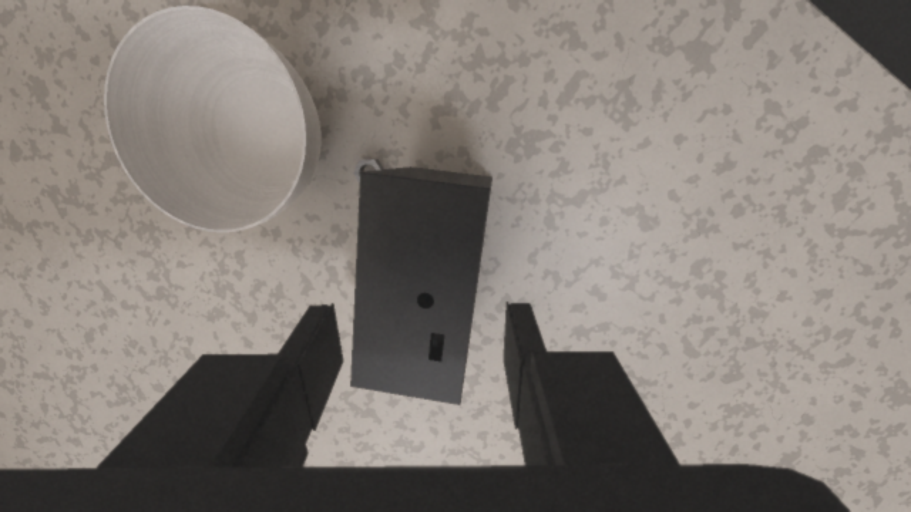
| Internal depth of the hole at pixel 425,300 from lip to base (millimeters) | 8 mm |
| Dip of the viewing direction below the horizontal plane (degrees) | 74° |
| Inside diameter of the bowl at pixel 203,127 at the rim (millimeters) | 82 mm |
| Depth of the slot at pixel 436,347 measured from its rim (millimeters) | 8 mm |
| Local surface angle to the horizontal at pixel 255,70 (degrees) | 56° |
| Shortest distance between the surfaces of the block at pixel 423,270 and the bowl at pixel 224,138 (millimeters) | 32 mm |
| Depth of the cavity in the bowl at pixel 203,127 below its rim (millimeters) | 41 mm |
